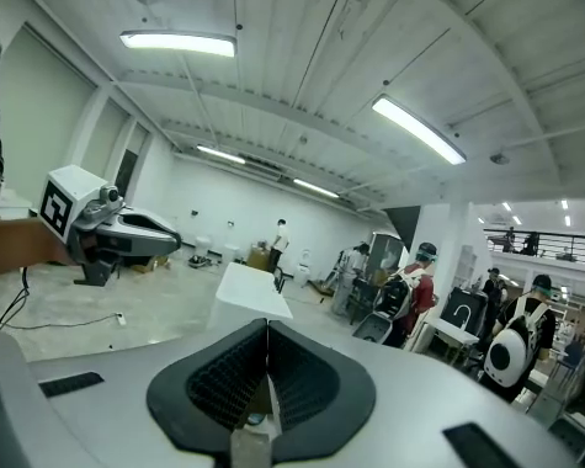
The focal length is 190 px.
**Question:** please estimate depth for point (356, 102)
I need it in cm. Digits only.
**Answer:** 181.7

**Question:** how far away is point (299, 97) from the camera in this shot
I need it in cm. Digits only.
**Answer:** 198.8

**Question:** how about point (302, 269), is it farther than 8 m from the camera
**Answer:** No.

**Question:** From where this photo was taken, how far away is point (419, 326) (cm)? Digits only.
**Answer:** 232.6

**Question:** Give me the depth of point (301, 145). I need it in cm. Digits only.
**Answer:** 329.9

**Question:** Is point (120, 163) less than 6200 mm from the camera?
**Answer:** Yes.

